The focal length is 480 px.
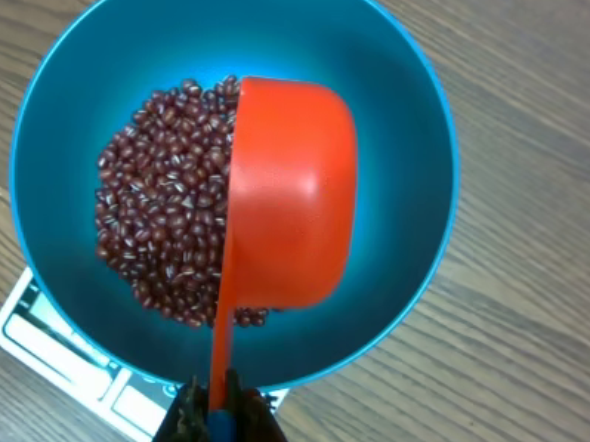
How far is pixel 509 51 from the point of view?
30.9 centimetres

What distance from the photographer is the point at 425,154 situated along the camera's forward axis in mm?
199

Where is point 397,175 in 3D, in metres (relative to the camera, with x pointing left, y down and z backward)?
(-0.044, -0.020, -0.219)

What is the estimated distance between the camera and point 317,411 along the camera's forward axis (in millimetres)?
267

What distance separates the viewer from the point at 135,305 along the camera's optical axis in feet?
0.682

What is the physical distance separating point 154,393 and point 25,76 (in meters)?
0.204

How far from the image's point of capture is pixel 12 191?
0.546ft

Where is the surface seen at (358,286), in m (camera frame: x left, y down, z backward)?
(-0.028, 0.029, -0.218)

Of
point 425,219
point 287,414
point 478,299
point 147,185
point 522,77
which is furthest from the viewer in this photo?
point 522,77

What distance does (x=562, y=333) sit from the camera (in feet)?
0.947

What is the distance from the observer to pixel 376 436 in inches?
10.60

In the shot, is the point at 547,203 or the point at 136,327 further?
the point at 547,203

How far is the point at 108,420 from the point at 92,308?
3.74 inches

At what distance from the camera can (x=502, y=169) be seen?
0.298m

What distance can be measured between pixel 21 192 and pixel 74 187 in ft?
0.122

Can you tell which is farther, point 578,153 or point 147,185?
point 578,153

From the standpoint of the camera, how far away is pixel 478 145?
0.299 meters

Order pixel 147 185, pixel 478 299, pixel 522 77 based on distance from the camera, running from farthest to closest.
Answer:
1. pixel 522 77
2. pixel 478 299
3. pixel 147 185

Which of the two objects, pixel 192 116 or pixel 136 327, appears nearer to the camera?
pixel 136 327

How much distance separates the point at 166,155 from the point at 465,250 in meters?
0.178

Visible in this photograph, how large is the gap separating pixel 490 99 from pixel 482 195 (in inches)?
2.31

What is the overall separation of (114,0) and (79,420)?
0.711ft

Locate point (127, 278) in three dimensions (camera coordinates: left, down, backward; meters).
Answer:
(0.077, 0.027, -0.213)
